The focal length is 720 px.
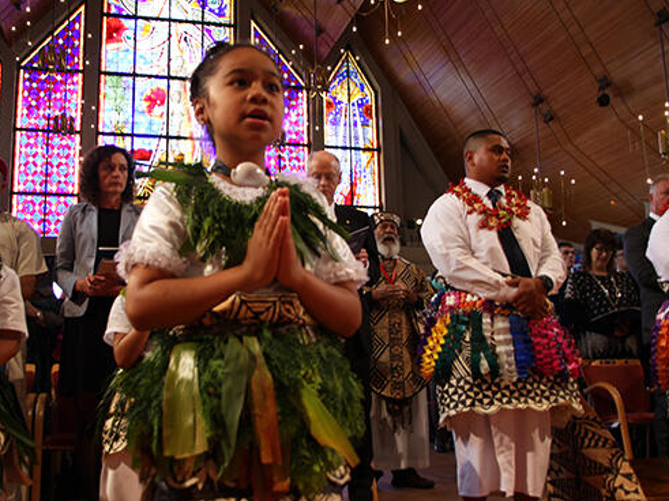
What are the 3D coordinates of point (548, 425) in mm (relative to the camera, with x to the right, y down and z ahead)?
(807, 662, 2779)

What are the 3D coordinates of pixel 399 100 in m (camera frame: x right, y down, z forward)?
(1.25, -2.90, 14.02)

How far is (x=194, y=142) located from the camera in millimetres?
1542

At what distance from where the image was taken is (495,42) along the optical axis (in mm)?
10885

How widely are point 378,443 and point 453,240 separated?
2000mm

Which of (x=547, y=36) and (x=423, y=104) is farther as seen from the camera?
(x=423, y=104)

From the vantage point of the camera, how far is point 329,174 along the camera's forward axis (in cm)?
351

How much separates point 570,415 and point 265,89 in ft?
6.93

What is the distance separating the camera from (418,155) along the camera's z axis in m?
14.0

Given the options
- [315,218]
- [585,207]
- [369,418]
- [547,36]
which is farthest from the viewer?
[585,207]

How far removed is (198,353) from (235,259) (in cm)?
17

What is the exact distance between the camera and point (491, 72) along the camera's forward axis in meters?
11.4

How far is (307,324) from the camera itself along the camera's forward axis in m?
1.25

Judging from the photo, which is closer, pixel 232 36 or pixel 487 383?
pixel 487 383

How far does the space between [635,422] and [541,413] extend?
156 cm

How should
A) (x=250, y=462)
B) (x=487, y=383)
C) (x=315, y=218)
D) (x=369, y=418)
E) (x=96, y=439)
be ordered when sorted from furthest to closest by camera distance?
1. (x=369, y=418)
2. (x=487, y=383)
3. (x=96, y=439)
4. (x=315, y=218)
5. (x=250, y=462)

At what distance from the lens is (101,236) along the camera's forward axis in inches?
125

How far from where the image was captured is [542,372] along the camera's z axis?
272cm

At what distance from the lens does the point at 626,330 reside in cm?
504

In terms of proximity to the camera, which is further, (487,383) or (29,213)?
(29,213)

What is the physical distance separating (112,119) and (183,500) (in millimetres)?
11853

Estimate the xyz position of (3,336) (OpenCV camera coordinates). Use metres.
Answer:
(-1.01, 0.26, 2.17)

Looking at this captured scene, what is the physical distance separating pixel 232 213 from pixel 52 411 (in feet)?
10.5
